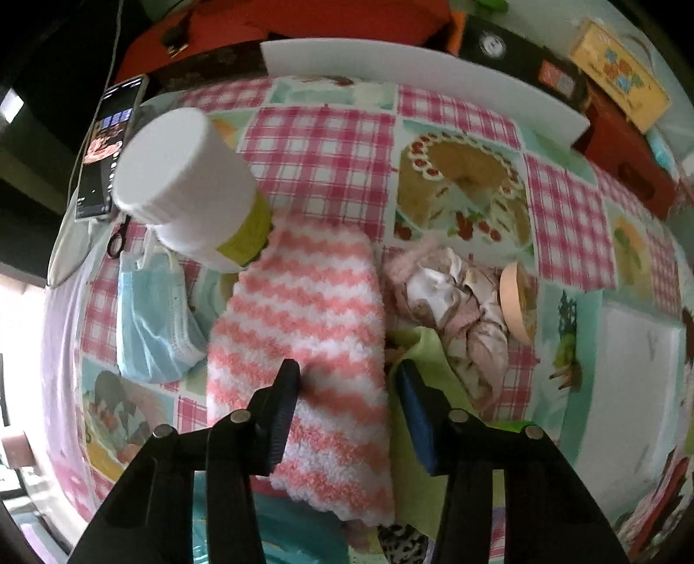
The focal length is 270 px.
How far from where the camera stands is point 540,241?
0.547 feet

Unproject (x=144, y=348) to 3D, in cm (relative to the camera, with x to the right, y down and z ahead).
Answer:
(-13.0, 3.2, 13.4)

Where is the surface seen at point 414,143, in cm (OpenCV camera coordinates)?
(5.5, -12.2, 17.9)

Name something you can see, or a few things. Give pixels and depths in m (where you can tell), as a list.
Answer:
- blue face mask [152, 316]: 0.136 m
- peach round lid [513, 303]: 0.124 m
- white jar [187, 182]: 0.073 m
- crumpled pale pink fabric [451, 295]: 0.136 m
- pink-and-white striped knitted cloth [303, 303]: 0.148 m
- teal box [299, 533]

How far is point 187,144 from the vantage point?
0.232 feet

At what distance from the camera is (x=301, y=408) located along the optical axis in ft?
0.354

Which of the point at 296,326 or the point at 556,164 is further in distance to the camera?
the point at 556,164

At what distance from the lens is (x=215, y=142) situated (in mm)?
77

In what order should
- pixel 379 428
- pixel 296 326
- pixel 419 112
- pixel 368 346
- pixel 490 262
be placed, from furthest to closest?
pixel 419 112 → pixel 490 262 → pixel 296 326 → pixel 368 346 → pixel 379 428

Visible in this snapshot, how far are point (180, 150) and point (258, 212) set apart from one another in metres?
0.059

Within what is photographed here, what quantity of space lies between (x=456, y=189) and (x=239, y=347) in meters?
0.182

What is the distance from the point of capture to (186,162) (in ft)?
0.228

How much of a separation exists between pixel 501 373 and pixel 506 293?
4.5 centimetres

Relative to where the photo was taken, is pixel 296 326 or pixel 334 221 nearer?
pixel 296 326

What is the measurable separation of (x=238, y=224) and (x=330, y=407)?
91 mm

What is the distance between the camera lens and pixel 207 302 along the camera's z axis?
0.533 feet

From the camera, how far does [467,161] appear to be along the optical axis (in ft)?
0.583

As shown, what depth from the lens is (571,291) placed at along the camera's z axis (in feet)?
0.523
